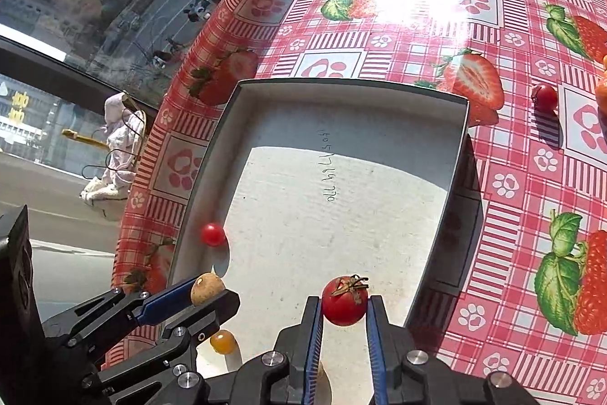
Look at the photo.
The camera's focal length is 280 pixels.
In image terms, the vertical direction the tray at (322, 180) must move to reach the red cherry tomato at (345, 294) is down.
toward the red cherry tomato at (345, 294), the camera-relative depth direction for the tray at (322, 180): closer
